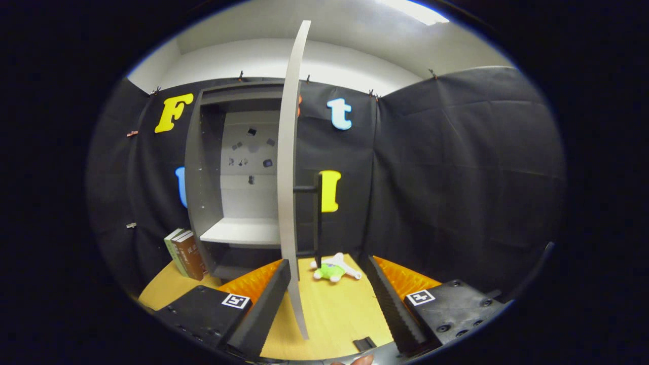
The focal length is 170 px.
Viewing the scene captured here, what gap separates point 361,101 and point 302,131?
1.704ft

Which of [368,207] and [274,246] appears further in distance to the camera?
[368,207]

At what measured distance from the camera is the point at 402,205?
97.9cm

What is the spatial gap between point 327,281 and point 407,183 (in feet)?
2.55

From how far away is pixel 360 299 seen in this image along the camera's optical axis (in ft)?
1.88

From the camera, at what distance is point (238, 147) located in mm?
678

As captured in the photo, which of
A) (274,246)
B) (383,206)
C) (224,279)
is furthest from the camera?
(383,206)

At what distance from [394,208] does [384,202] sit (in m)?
0.09

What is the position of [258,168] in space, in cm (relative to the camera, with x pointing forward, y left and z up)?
(72.7, 32.6, 11.3)

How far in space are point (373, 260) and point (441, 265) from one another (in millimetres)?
883

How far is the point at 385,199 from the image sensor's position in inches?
43.89

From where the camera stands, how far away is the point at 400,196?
3.292 ft

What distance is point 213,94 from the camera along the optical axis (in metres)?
0.36

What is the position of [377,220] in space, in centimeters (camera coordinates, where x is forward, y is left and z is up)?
(115.4, -36.4, -26.0)

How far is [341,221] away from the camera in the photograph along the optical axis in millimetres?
1172

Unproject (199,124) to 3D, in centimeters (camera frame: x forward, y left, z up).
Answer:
(41.0, 45.3, 25.9)

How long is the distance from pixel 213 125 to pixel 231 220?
49.7 cm

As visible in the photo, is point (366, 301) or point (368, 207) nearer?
point (366, 301)

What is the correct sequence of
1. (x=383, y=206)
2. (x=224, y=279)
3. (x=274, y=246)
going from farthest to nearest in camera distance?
(x=383, y=206) > (x=274, y=246) > (x=224, y=279)

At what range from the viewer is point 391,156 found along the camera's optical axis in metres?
1.04

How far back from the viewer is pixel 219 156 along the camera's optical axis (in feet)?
2.10

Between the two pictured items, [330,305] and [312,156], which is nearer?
[330,305]

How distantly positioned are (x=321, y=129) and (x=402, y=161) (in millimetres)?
567
